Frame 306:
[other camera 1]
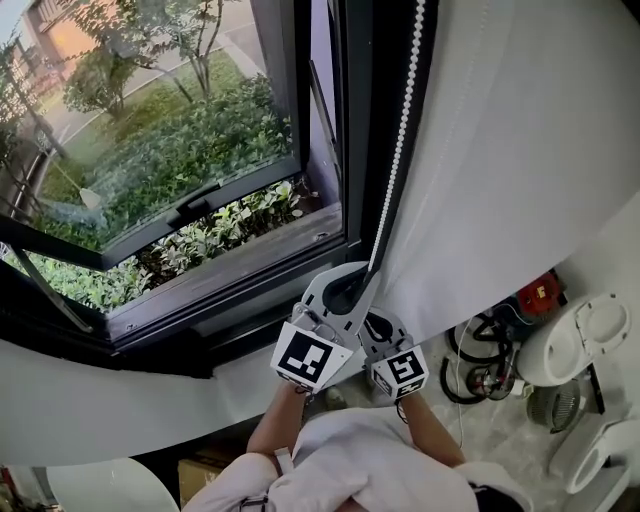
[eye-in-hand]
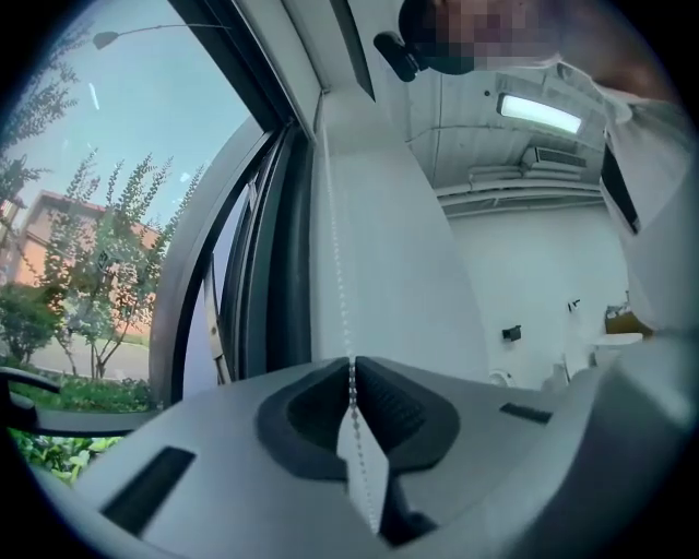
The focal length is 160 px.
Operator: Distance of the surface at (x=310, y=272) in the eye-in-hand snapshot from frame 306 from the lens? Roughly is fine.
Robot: 26 cm
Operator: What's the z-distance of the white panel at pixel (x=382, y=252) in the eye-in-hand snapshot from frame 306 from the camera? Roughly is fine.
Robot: 23 cm
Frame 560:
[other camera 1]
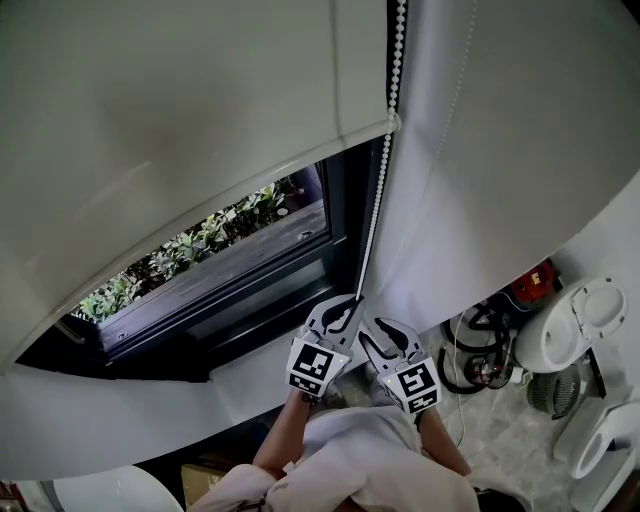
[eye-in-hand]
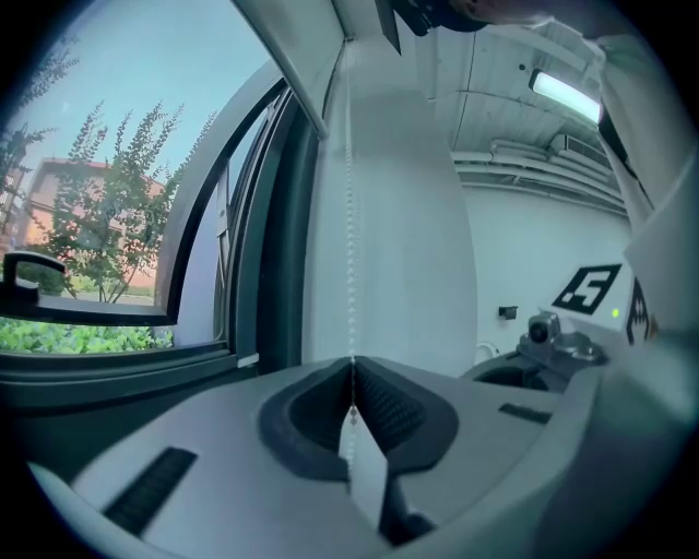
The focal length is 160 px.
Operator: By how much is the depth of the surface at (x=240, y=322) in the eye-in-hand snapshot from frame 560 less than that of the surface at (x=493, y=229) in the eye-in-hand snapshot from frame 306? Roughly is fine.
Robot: 154 cm
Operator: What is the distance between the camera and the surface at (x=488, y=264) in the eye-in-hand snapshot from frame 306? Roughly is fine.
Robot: 160 cm
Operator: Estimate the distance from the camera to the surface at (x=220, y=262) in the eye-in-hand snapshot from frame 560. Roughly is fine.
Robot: 21 cm
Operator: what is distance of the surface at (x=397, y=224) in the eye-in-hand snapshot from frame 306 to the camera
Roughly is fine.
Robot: 24 cm
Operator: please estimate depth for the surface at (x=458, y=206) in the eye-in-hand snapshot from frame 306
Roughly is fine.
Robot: 174 cm
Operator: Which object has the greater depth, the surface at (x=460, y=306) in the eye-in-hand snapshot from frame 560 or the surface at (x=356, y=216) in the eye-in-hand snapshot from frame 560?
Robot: The surface at (x=356, y=216) in the eye-in-hand snapshot from frame 560
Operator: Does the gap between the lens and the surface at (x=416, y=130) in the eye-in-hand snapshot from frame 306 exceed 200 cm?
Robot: No
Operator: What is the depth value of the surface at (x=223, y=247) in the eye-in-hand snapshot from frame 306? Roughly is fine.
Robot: 27 cm
